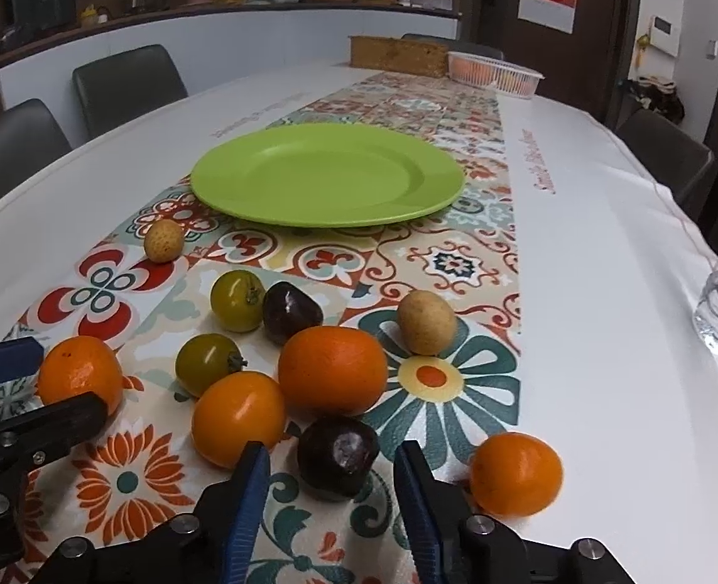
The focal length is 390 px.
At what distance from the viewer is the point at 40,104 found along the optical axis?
0.60 meters

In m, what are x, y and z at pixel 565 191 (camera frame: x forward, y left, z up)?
(0.363, -0.219, 0.113)

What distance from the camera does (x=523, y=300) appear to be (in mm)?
214

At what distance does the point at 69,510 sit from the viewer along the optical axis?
102 mm

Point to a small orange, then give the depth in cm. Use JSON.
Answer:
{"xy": [515, 476], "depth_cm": 10.8}

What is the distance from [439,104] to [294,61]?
1592mm

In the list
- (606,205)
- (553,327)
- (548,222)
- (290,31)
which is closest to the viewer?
(553,327)

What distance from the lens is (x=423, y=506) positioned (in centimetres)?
8.1

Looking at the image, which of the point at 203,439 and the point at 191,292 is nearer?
the point at 203,439

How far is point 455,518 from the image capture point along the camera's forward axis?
7.6 centimetres

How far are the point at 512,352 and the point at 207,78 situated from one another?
1.57 m

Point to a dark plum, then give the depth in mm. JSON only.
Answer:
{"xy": [339, 457], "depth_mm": 114}

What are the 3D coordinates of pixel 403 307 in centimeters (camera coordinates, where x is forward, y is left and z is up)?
(16.9, -2.0, -0.7)

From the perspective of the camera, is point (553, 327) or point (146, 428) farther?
point (553, 327)

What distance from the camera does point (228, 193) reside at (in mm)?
265

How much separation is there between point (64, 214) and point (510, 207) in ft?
1.32

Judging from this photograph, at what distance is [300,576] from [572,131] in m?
0.81

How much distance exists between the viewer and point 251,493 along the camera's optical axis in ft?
0.28

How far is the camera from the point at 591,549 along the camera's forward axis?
5.9 centimetres
